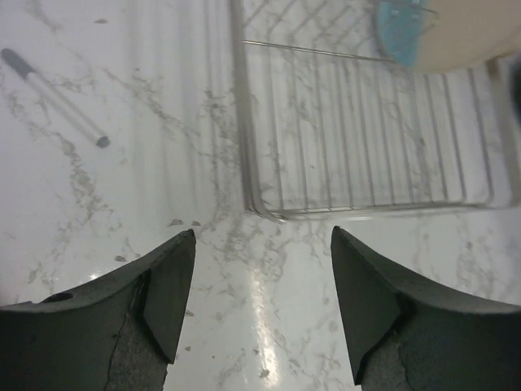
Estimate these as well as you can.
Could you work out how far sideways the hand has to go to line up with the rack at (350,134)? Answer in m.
0.114m to the right.
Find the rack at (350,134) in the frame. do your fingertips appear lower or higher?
Lower.
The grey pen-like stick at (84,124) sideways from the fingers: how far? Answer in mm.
178mm to the left.
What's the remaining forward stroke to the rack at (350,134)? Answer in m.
About 0.248m.
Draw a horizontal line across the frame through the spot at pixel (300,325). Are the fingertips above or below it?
Above.
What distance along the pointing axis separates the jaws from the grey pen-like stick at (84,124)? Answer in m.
About 0.175m.
